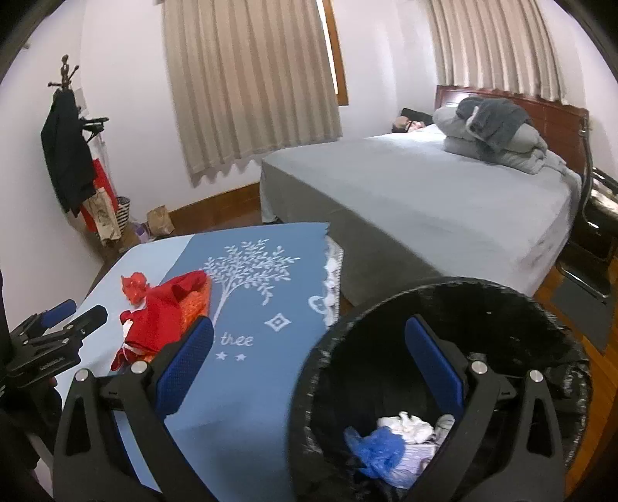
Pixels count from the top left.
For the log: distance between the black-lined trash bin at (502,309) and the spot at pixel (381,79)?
about 2.870 metres
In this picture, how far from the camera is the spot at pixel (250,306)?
about 0.319 metres
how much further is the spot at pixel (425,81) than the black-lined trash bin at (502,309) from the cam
about 1.731 metres
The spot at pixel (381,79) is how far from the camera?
about 2.107 metres
